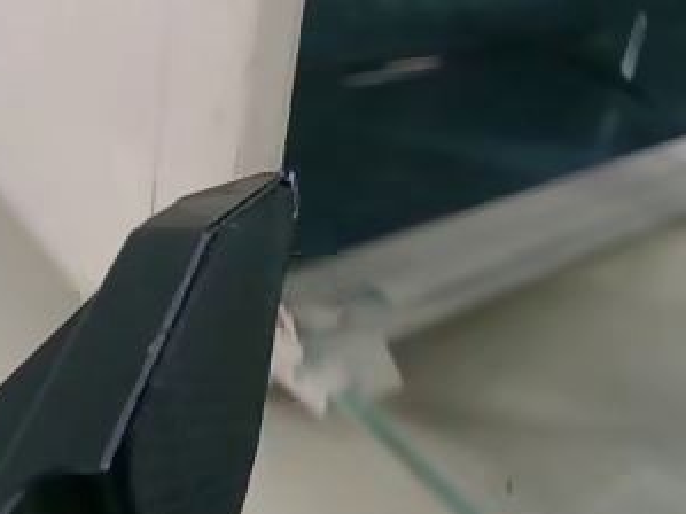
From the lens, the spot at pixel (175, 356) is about 3 in away.
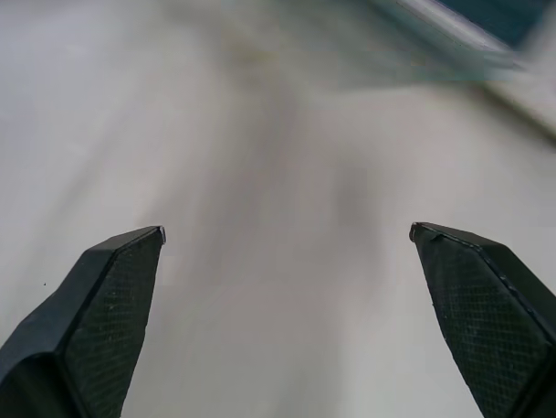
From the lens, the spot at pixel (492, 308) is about 3 in away.
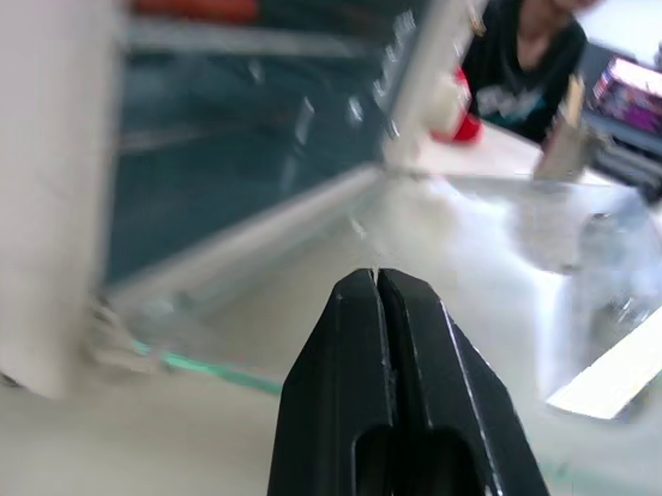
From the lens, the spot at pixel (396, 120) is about 14 in away.
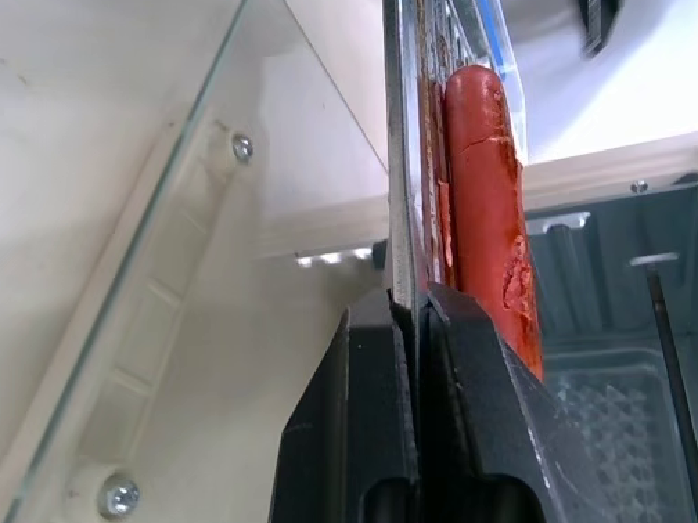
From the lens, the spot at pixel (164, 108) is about 8 in away.
